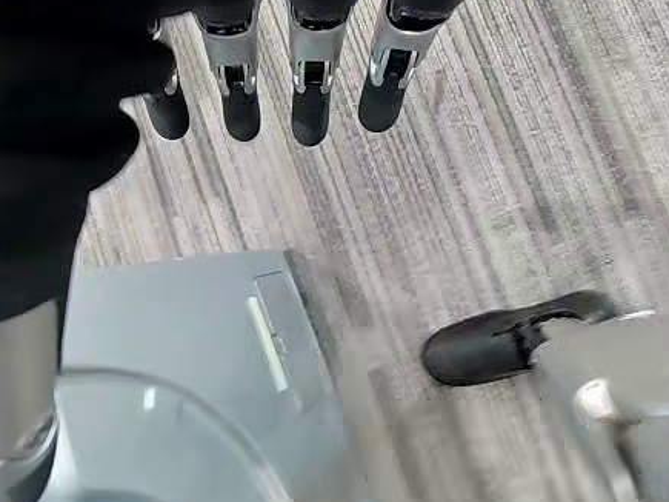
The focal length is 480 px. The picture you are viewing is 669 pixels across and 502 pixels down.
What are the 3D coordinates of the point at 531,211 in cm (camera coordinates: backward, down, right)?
(-50.9, -3.9, 19.1)

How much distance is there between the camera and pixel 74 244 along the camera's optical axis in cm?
6.5

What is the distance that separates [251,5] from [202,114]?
501 mm

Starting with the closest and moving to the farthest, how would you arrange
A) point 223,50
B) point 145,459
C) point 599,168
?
point 223,50 → point 145,459 → point 599,168

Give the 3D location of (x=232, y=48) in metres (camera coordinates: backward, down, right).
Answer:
(-0.140, -0.060, -0.030)

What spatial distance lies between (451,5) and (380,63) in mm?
44

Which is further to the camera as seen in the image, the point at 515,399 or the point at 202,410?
the point at 515,399

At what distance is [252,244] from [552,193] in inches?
12.54

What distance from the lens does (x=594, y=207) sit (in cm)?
49.5

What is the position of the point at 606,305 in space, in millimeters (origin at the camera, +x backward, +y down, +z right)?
(-485, 50, 248)

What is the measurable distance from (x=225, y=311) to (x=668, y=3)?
48.2 centimetres

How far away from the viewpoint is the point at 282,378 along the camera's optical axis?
40.9 cm

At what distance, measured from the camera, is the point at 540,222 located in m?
0.51

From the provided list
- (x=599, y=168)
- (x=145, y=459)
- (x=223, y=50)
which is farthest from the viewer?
(x=599, y=168)

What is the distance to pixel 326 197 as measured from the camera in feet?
1.81

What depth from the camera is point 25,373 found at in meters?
0.07

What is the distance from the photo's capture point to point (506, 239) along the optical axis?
1.687ft

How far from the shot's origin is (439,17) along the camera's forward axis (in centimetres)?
12.4

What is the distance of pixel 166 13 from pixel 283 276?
0.46 metres

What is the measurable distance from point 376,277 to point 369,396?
13.0 cm

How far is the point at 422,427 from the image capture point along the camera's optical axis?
0.53 m

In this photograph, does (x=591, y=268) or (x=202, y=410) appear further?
(x=591, y=268)

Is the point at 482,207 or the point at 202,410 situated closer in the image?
the point at 202,410
